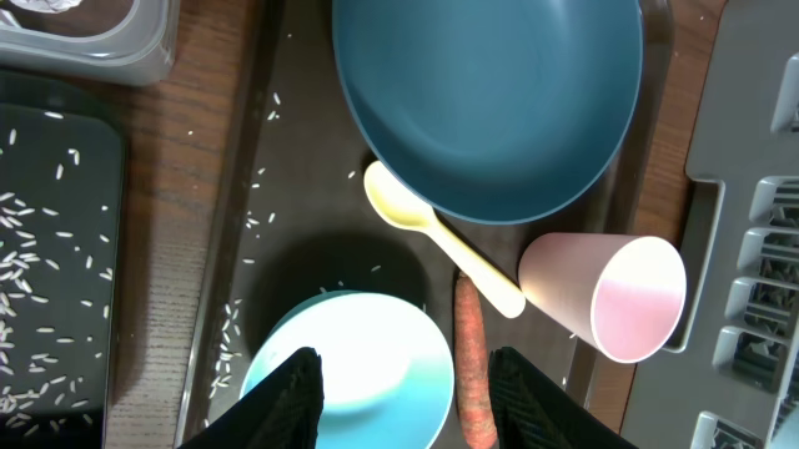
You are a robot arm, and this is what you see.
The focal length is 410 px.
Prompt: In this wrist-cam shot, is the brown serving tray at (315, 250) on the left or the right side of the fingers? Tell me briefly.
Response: Left for the brown serving tray at (315, 250).

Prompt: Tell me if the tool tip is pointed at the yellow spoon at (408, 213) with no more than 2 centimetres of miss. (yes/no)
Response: No.

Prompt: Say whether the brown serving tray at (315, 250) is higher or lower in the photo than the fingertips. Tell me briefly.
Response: The brown serving tray at (315, 250) is higher in the photo.

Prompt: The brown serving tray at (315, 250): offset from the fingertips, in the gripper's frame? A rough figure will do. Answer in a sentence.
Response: Shift 5 centimetres left, 5 centimetres down and 14 centimetres forward.

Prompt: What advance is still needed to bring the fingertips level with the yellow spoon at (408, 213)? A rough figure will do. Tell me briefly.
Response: The yellow spoon at (408, 213): 16 centimetres.

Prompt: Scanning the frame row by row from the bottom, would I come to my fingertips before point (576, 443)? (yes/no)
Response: No.

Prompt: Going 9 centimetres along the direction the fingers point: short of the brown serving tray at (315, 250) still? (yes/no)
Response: Yes.

